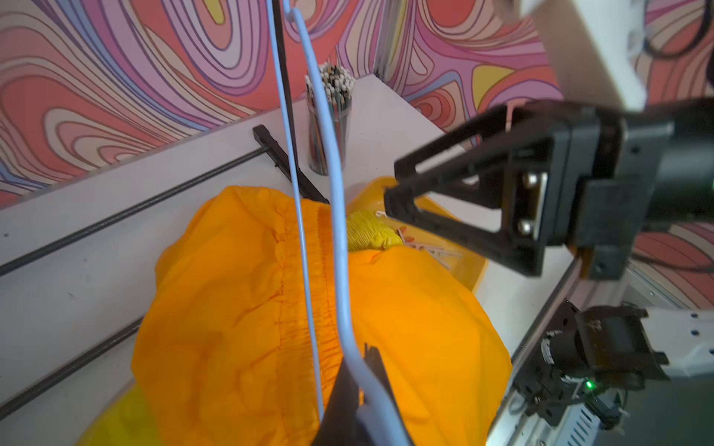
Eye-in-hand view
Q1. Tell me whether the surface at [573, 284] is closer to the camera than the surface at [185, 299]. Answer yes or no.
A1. no

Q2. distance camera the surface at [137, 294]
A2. 14.9 inches

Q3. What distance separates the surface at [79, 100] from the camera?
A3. 16.6 inches

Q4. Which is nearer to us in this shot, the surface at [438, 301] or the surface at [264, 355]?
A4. the surface at [264, 355]

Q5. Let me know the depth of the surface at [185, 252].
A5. 9.9 inches

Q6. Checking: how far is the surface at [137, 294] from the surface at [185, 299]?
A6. 9.0 inches

